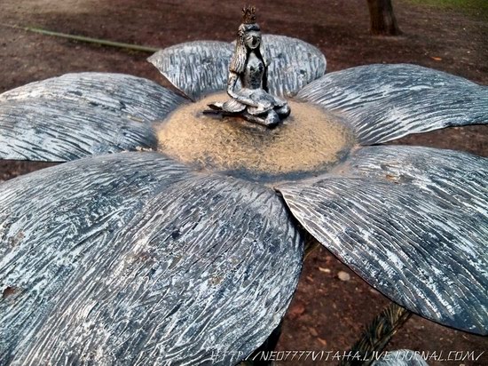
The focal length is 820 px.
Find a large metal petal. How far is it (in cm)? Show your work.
Location: (216, 59)
Edge pixels: (150, 61), (324, 63)
Size in the image = √((324 − 150)² + (63 − 61)²) = 174 px
Real size ≈ 22.3 cm
Distance from the camera = focal length × real size ÷ size in the image = 820 × 22.3 ÷ 174 = 105.1 cm
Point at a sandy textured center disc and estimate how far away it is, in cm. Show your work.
Location: (255, 141)
Edge pixels: (158, 138), (351, 145)
Size in the image = √((351 − 158)² + (145 − 138)²) = 193 px
Real size ≈ 20.8 cm
Distance from the camera = focal length × real size ÷ size in the image = 820 × 20.8 ÷ 193 = 88.4 cm
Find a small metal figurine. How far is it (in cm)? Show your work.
Location: (251, 79)
Edge pixels: (243, 9), (255, 122)
Size in the image = √((255 − 243)² + (122 − 9)²) = 114 px
Real size ≈ 12.5 cm
Distance from the camera = focal length × real size ÷ size in the image = 820 × 12.5 ÷ 114 = 89.9 cm
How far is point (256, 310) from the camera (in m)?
0.65
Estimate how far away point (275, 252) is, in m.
0.69
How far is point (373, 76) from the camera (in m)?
0.99
